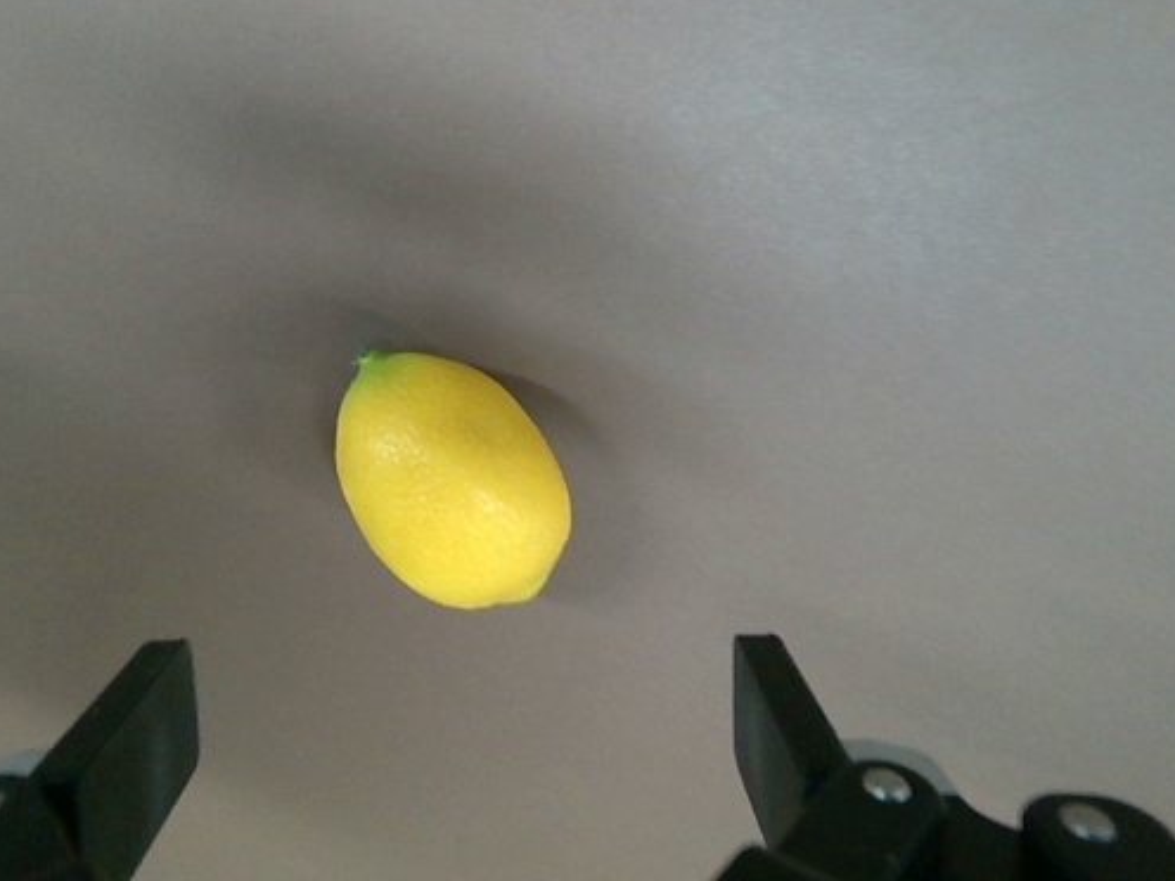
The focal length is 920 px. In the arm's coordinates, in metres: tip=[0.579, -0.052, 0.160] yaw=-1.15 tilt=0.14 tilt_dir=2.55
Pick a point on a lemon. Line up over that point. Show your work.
Lemon: at (456, 489)
Going straight down, the gripper lands at: (538, 426)
Offset right in the picture ≈ -0.023 m
Offset up in the picture ≈ -0.012 m
Picture right, in the arm's axes = (cos(yaw), sin(yaw)) = (cos(-1.15), sin(-1.15)) = (0.408, -0.913)
Picture up, in the arm's axes = (-sin(yaw), cos(yaw)) = (0.913, 0.408)
Move = offset right × picture right + offset up × picture up = -0.023 × (0.408, -0.913) + (-0.012) × (0.913, 0.408) = (-0.020, 0.016) m
Goal = tip + move = (0.579, -0.052) + (-0.020, 0.016) = (0.559, -0.036) m
Length of the move = √((-0.020)² + 0.016²) = 0.026 m
Lined up already (within 0.02 m)? 0.026 ≥ 0.02, so no
